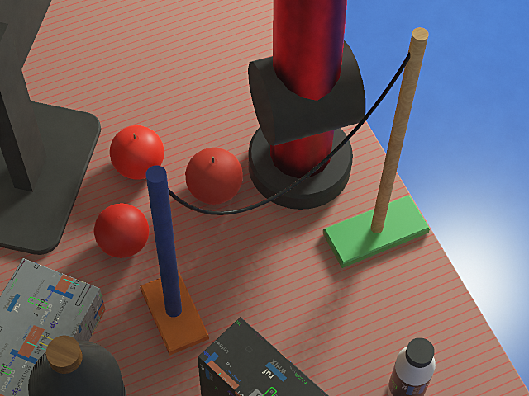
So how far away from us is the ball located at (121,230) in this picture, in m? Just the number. 1.29
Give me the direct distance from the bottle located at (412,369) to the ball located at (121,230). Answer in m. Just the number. 0.39
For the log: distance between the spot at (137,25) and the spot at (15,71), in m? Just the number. 0.34
